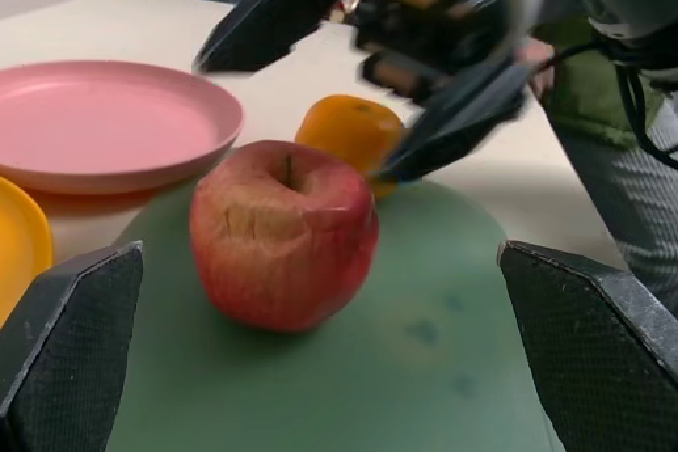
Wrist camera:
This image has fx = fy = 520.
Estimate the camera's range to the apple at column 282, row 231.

It's roughly 18 cm from the lens.

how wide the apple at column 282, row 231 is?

7 cm or so.

